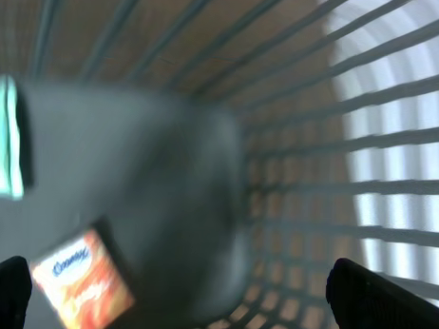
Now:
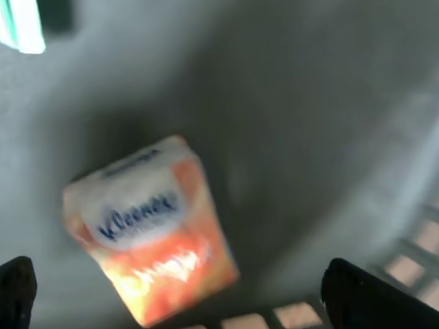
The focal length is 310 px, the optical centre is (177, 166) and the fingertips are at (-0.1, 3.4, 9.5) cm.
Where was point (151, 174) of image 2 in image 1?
[75, 242]
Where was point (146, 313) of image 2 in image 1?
out of view
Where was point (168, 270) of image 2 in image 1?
[89, 296]
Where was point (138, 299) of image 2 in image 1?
[73, 319]
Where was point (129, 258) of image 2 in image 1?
[67, 289]
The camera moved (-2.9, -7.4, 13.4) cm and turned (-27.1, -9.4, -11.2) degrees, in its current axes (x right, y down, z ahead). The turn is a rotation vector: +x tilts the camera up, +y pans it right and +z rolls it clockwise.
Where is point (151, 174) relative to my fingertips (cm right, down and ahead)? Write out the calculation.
Match in image 1: (75, 242)
Lens distortion: small
Without the rotation = (75, 242) rotated by (27.1, 9.4, 11.2) degrees = (131, 77)
Parallax in y = 77 - 174 = -97 px
Pixels from centre = 77 - 166 = -89 px
Depth = (focal length * move down - pixels from centre * move ahead) / parallax = (310 * (-7.4) - (-89) * 13.4) / (-97) = (-2294 - (-1192.6)) / (-97) = -1101.4 / (-97) = 11.4 cm
Right of the camera = (x - centre x) * depth / focal length = (151 - 177) * 11.4 / 310 = -1.0 cm
Down from the camera = (y - centre y) * depth / focal length = (174 - 166) * 11.4 / 310 = 0.3 cm
Offset = (right, down, depth) - fingertips = (-1.0, 0.3, 11.4) - (-0.1, 3.4, 9.5) = (-0.9, -3.1, 1.9) cm
Between the fingers? no
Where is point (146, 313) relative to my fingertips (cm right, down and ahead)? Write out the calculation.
Match in image 1: out of view, so can't triangulate
Depth by eye ~ 13.5 cm
Right of the camera = (x - centre x) * depth / focal length = (146 - 177) * 13.5 / 310 = -1.4 cm
Down from the camera = (y - centre y) * depth / focal length = (313 - 166) * 13.5 / 310 = 6.4 cm
Offset = (right, down, depth) - fingertips = (-1.4, 6.4, 13.5) - (-0.1, 3.4, 9.5) = (-1.3, 3.0, 4.0) cm
Between the fingers? no
